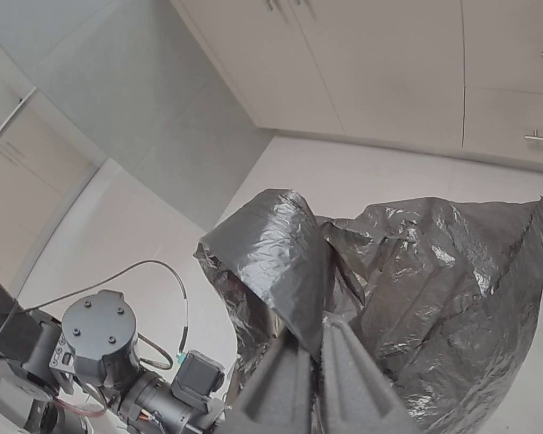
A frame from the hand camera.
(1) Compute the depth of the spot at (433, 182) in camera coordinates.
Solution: 74.7 centimeters
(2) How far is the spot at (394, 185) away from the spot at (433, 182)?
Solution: 12.3 centimeters
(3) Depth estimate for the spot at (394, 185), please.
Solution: 81.2 centimeters
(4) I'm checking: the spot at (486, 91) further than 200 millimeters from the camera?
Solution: yep
